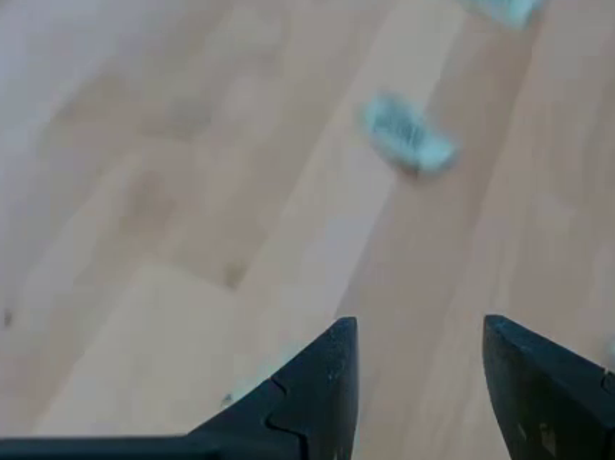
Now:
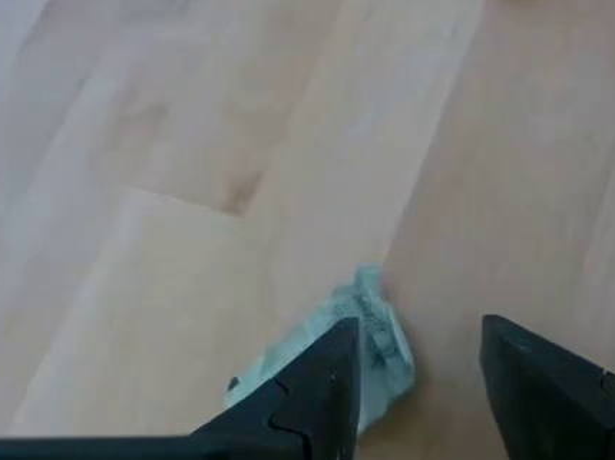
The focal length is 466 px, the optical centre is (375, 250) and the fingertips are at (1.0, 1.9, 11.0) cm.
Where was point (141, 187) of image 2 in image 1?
[152, 258]
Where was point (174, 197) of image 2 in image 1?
[180, 269]
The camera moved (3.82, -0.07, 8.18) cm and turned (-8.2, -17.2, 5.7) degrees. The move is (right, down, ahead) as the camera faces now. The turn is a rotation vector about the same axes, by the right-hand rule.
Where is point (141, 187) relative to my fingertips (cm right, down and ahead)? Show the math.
Same point in image 1: (152, 258)
Lens distortion: small
Without the rotation = (152, 258) rotated by (8.2, 17.2, -5.7) degrees = (304, 207)
Parallax in x = 304 - 141 = 163 px
Pixels from centre = 304 - 375 = -71 px
Depth = (focal length · move right - pixels from centre · move ahead) / parallax = (466 · 3.82 - (-71) · 8.18) / 163 = (1780.12 - (-580.78)) / 163 = 2360.9 / 163 = 14.5 cm
Right of the camera = (x - centre x) · depth / focal length = (141 - 375) · 14.5 / 466 = -7.3 cm
Down from the camera = (y - centre y) · depth / focal length = (187 - 250) · 14.5 / 466 = -2.0 cm
Offset = (right, down, depth) - fingertips = (-7.3, -2.0, 14.5) - (1.0, 1.9, 11.0) = (-8.3, -3.9, 3.5) cm
If I closed now, would that point be between the fingertips? no
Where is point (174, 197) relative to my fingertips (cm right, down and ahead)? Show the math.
Same point in image 1: (180, 269)
Lens distortion: small
Without the rotation = (180, 269) rotated by (8.2, 17.2, -5.7) degrees = (329, 214)
Parallax in x = 329 - 174 = 155 px
Pixels from centre = 329 - 375 = -46 px
Depth = (focal length · move right - pixels from centre · move ahead) / parallax = (466 · 3.82 - (-46) · 8.18) / 155 = (1780.12 - (-376.28)) / 155 = 2156.4 / 155 = 13.9 cm
Right of the camera = (x - centre x) · depth / focal length = (174 - 375) · 13.9 / 466 = -6.0 cm
Down from the camera = (y - centre y) · depth / focal length = (197 - 250) · 13.9 / 466 = -1.6 cm
Offset = (right, down, depth) - fingertips = (-6.0, -1.6, 13.9) - (1.0, 1.9, 11.0) = (-7.0, -3.5, 2.9) cm
If I closed now, would that point be between the fingertips? no
